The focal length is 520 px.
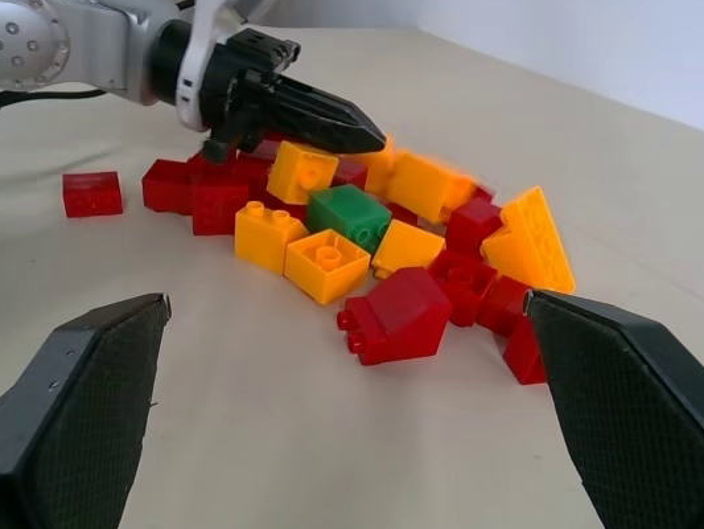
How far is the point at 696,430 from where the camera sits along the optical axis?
6.2cm

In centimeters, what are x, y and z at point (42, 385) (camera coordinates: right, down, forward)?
(-3.9, 1.5, 6.2)

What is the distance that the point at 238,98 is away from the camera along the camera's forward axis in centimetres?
28.3

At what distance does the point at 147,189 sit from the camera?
0.975 ft

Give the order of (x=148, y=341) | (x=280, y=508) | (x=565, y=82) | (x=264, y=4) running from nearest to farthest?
(x=148, y=341), (x=280, y=508), (x=264, y=4), (x=565, y=82)

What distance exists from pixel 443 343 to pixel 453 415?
43 millimetres

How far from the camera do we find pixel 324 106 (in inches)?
11.29

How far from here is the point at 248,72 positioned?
27.8cm

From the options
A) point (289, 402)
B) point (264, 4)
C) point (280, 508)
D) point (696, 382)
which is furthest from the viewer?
point (264, 4)

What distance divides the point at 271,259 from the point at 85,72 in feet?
0.473

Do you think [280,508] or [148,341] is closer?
[148,341]

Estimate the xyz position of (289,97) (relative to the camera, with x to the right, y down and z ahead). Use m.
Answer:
(-0.034, -0.091, 0.284)

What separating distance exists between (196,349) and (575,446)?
17.0cm

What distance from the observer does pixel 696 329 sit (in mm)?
288

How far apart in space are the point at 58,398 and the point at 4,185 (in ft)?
1.018

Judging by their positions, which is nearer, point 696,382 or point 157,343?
point 696,382

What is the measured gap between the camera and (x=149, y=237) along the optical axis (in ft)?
0.934

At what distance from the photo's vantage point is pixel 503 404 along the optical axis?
22.1 centimetres

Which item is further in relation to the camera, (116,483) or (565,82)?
(565,82)

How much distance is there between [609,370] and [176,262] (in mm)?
233

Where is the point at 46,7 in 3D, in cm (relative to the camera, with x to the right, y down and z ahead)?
(-15.0, -12.6, 24.9)

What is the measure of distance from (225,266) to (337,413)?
0.108 metres

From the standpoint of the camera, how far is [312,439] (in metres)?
0.192
